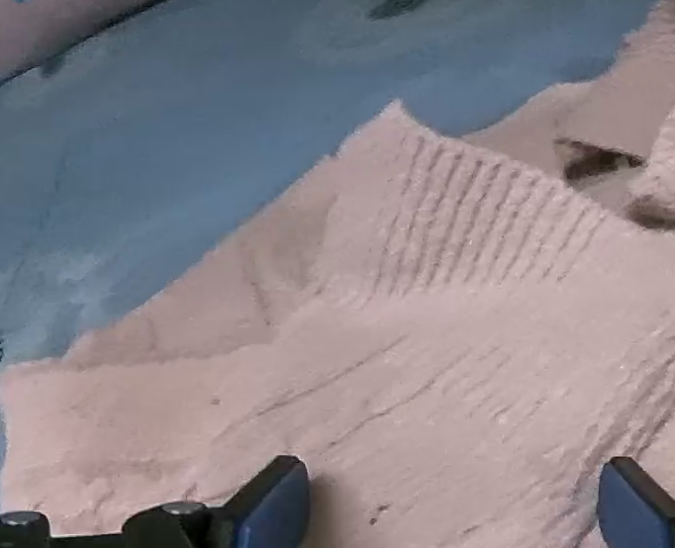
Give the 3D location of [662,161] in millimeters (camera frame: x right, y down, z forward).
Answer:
(87, -31, 185)

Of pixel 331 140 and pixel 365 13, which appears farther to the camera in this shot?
pixel 365 13

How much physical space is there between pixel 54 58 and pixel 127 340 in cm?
49.2

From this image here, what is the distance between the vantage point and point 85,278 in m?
0.35

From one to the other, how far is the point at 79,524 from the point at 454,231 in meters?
0.14

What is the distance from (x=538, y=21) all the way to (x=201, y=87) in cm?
22.4

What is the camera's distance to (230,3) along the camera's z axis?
605 mm

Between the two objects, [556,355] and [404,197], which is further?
[404,197]

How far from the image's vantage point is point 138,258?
13.65 inches

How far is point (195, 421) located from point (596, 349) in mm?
123

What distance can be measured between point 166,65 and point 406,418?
0.44m

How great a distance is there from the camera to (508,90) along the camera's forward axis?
13.79 inches

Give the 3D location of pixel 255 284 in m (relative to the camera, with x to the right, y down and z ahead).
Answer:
(-0.031, 0.004, 0.279)

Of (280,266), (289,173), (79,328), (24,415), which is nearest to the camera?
(24,415)

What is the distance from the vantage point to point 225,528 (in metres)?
0.11

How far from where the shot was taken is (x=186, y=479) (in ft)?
0.66

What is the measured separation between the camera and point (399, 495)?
16.1cm

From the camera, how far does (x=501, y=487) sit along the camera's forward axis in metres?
0.15

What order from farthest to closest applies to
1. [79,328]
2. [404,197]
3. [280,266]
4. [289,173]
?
[289,173] > [79,328] > [280,266] > [404,197]

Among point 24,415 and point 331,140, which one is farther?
point 331,140

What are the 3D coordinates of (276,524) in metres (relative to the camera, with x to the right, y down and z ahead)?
(-0.012, 0.044, 0.127)

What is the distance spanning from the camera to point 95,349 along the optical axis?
0.905 ft

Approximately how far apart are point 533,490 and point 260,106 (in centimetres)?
33.0
